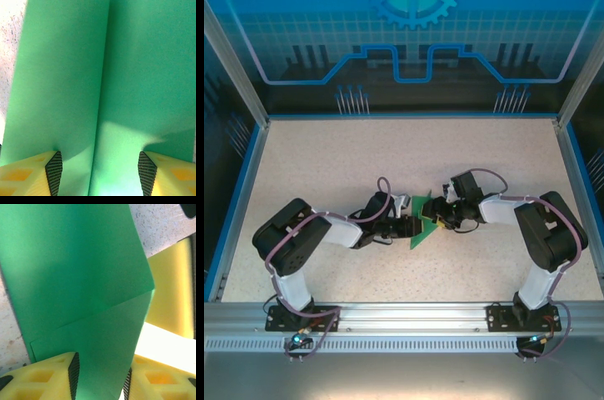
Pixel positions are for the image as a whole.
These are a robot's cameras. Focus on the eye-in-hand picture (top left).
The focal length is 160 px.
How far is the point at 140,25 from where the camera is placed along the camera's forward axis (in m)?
0.07

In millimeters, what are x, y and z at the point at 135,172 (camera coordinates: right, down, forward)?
(24, 47, 100)

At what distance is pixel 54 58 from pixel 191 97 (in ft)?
0.21

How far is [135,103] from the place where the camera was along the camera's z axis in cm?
8.6

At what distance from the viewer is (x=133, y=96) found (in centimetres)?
8.6

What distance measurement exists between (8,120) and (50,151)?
0.03m

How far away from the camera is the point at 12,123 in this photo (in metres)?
0.08

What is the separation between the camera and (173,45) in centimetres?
6.6

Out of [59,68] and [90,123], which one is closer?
[59,68]

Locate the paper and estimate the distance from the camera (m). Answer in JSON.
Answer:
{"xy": [146, 73], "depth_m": 0.077}

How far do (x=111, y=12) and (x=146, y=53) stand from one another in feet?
0.10

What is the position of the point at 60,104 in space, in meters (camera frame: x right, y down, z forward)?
(-0.020, 0.003, 0.087)

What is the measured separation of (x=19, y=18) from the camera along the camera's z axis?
15.8 cm

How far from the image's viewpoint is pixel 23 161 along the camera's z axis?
75 mm

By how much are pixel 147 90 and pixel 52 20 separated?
0.187ft

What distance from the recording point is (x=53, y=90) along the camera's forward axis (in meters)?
0.08

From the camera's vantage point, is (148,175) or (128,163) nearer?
(148,175)
